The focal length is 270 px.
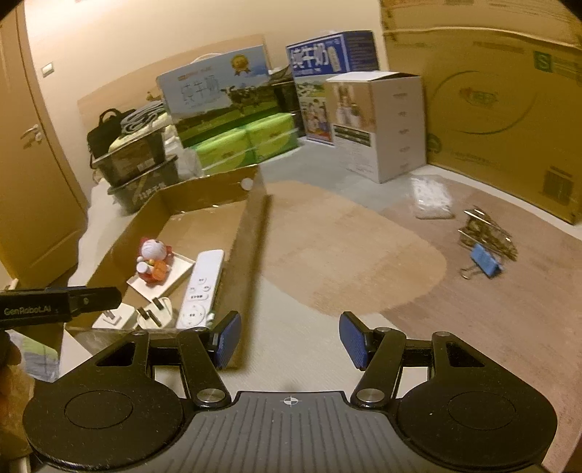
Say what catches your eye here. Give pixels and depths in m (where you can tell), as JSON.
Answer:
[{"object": "clear plastic bag", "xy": [431, 198]}, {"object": "tray", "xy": [254, 233]}, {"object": "door", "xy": [33, 145]}, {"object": "blue binder clip", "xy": [485, 263], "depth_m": 0.247}]

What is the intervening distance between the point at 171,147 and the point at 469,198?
704 mm

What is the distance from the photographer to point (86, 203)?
1.398m

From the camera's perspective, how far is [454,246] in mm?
293

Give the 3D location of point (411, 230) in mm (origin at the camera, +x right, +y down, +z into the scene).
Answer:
(161, -28, 333)

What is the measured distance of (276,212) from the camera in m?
0.440

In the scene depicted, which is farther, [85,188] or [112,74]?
[85,188]

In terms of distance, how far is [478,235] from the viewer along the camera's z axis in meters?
0.278

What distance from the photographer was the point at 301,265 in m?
0.329

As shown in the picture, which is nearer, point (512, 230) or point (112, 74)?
point (512, 230)

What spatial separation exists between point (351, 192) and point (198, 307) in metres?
0.305

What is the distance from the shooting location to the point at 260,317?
10.96 inches

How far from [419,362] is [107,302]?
0.204 m

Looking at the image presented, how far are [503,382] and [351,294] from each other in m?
0.228

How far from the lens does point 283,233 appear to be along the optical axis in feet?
1.271

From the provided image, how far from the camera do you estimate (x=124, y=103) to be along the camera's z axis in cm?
121.4

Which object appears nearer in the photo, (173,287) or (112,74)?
(173,287)

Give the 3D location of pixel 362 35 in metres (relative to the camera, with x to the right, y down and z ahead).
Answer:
(0.147, -0.439, 0.409)
